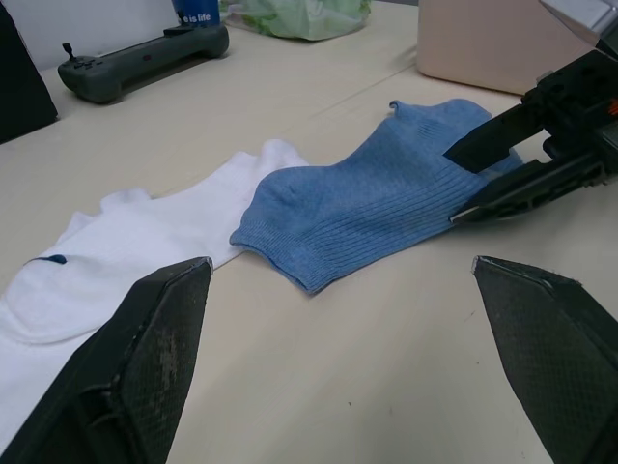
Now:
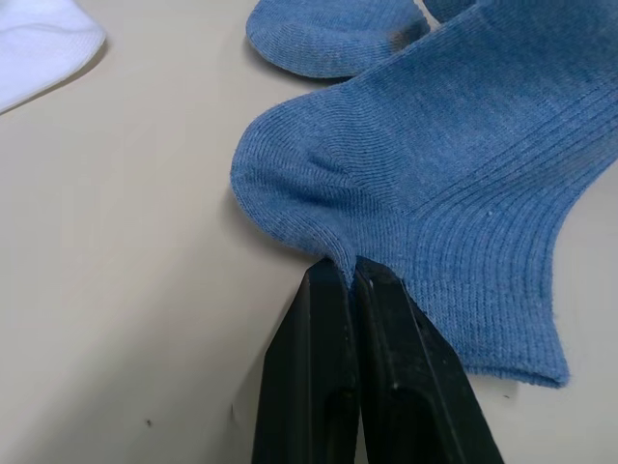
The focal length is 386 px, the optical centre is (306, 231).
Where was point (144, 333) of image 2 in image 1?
[348, 361]
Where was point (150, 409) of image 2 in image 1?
[350, 398]
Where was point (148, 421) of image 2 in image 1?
[349, 404]
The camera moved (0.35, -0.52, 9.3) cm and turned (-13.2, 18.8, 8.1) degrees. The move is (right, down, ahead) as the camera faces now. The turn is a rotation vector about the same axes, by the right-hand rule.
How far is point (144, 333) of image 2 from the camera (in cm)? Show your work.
Match in image 1: (348, 361)
Lens distortion: small
Corrected for the turn = (348, 361) rotated by (13.2, -18.8, -8.1) degrees = (232, 270)
Disparity in x = 232 - 144 = 88 px
Pixels from centre = 232 - 306 = -74 px
Depth = (focal length * move right - pixels from centre * move ahead) / disparity = (386 * 0.35 - (-74) * 9.3) / 88 = (135.1 - (-688.2)) / 88 = 823.3 / 88 = 9.4 cm
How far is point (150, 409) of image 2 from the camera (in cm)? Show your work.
Match in image 1: (350, 398)
Lens distortion: small
Corrected for the turn = (350, 398) rotated by (13.2, -18.8, -8.1) degrees = (239, 302)
Disparity in y = 302 - 409 = -107 px
Pixels from centre = 302 - 231 = 71 px
Depth = (focal length * move down - pixels from centre * move ahead) / disparity = (386 * (-0.52) - 71 * 9.3) / (-107) = (-200.72 - 660.3) / (-107) = -861.02 / (-107) = 8.0 cm
